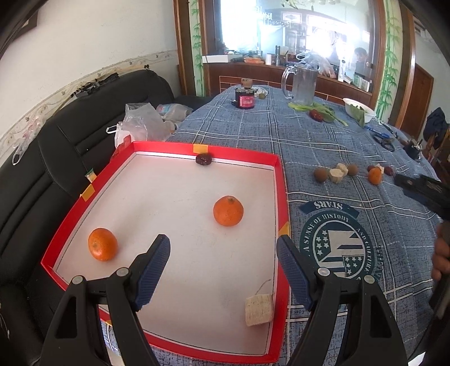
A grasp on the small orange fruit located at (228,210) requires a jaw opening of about 3cm.
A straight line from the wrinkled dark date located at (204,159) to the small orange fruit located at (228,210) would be 12cm long.
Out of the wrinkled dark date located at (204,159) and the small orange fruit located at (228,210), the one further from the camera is the wrinkled dark date.
